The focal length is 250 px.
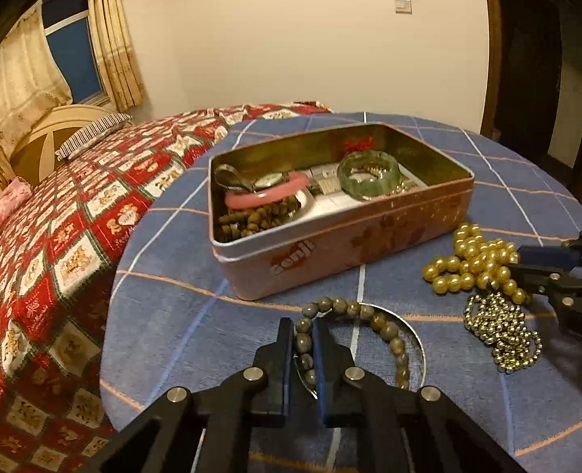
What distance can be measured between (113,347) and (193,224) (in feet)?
0.433

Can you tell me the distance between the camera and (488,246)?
0.138 meters

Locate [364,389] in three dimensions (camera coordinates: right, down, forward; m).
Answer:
(0.022, 0.047, 0.064)

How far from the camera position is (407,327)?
0.408 feet

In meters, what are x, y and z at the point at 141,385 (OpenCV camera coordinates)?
(-0.085, 0.080, 0.101)

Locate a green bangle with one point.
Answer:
[369,172]

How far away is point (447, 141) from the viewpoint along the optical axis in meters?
0.321

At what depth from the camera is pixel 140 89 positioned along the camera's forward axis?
1.614 metres

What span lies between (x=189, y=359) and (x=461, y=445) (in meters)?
0.131

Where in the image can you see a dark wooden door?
(549, 71)

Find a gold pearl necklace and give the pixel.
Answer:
(476, 265)

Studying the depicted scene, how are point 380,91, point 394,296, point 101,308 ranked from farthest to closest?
point 380,91, point 101,308, point 394,296

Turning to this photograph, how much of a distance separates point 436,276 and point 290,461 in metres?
0.139

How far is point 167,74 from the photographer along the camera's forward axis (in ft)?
5.927

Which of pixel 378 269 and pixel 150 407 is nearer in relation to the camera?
pixel 150 407

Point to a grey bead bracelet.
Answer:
[379,326]

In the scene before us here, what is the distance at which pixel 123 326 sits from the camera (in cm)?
13.5

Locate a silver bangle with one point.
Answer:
(417,338)

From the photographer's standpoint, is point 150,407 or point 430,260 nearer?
point 150,407

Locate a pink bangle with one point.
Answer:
[265, 188]

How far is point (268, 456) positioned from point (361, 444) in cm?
5.5

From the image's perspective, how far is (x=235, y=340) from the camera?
128 mm

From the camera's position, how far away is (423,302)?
13.5cm
